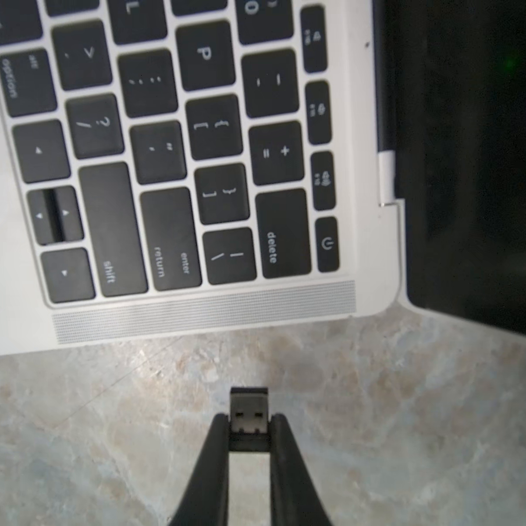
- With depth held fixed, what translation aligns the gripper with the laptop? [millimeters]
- 42 millimetres left, 71 millimetres up
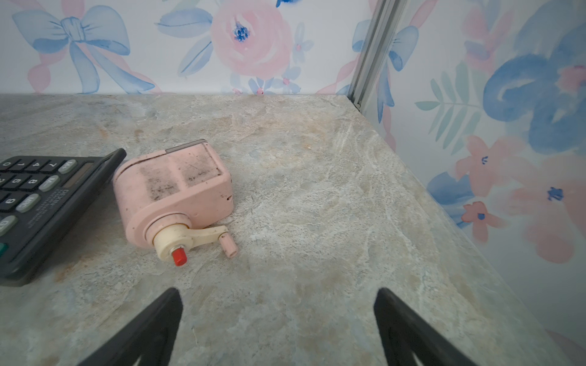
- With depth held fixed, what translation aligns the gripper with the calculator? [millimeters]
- 213 millimetres left, 1 millimetre up
